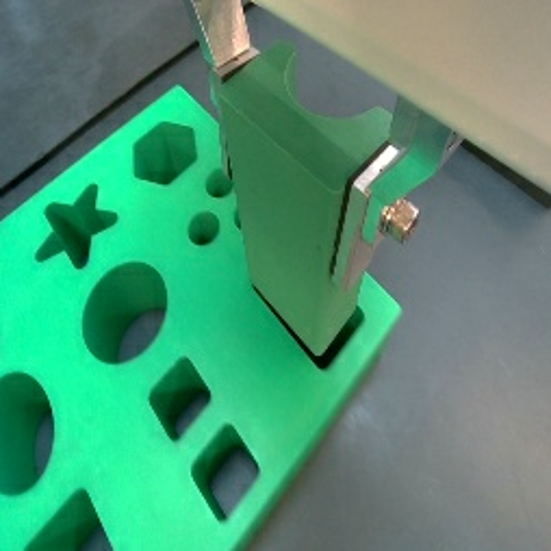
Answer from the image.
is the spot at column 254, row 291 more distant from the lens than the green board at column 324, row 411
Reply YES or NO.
YES

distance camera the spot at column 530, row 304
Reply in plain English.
Maybe 257 millimetres.

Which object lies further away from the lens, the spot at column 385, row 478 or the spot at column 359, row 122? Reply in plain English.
It's the spot at column 385, row 478.

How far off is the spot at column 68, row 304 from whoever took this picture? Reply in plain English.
211 millimetres or so.

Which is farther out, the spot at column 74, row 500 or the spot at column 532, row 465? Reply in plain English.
The farther one is the spot at column 532, row 465.

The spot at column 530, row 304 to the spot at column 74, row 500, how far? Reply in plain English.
They're about 316 millimetres apart.

